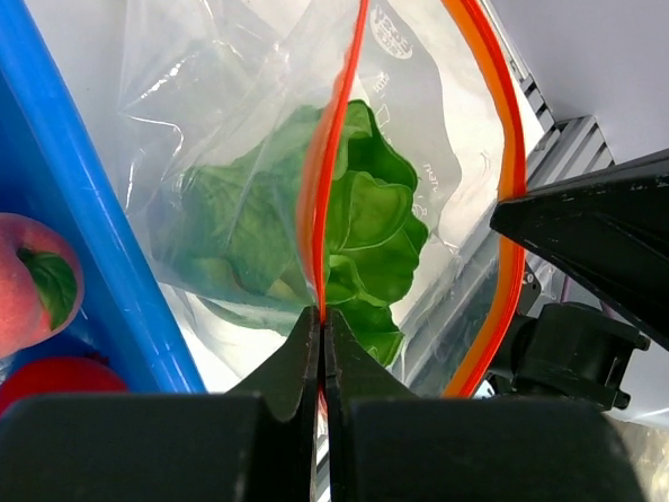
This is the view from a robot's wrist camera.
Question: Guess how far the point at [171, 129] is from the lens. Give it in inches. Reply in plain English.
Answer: From where the picture was taken, the point at [171, 129] is about 12.2 inches away.

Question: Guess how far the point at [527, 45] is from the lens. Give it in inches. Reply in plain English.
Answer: From where the picture was taken, the point at [527, 45] is about 20.4 inches away.

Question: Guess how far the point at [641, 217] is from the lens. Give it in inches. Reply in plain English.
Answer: From where the picture was taken, the point at [641, 217] is about 5.5 inches away.

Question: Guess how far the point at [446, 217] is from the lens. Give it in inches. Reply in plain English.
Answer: From where the picture was taken, the point at [446, 217] is about 17.2 inches away.

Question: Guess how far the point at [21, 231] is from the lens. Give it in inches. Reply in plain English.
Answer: From where the picture was taken, the point at [21, 231] is about 8.7 inches away.

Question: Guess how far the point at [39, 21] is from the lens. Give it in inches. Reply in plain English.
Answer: From where the picture was taken, the point at [39, 21] is about 10.6 inches away.

